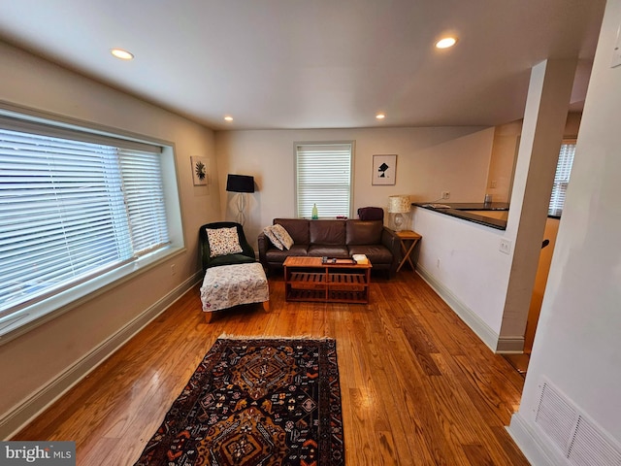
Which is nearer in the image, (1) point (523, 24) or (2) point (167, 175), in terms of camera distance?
(1) point (523, 24)

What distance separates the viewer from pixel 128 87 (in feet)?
6.85

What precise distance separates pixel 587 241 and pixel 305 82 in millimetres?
2080

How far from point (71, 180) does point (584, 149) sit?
326 centimetres

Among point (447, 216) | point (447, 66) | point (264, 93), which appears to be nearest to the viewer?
point (447, 66)

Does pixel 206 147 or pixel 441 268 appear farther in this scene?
pixel 206 147

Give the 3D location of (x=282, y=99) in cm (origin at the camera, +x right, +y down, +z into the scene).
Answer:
(-29, -140, 245)

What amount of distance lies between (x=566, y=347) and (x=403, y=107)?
2.59 metres

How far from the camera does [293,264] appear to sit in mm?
2859

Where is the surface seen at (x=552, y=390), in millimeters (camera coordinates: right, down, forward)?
(1192, 776, 1147)

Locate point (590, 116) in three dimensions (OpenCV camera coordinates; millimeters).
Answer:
(1226, -508, 1021)

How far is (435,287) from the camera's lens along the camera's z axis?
318 cm

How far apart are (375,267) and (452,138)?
8.19 ft

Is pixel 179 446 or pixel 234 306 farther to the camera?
pixel 234 306

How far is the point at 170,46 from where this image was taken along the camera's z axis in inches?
56.7

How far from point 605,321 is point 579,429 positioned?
1.69ft

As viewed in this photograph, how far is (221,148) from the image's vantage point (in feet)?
13.5

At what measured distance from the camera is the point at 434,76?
1898 mm

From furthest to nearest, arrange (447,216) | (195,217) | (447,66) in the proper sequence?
1. (195,217)
2. (447,216)
3. (447,66)

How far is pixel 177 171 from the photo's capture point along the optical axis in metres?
2.96

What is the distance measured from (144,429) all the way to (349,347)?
5.01 feet

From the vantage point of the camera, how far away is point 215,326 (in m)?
2.41

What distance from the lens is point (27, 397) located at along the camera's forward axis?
56.9 inches
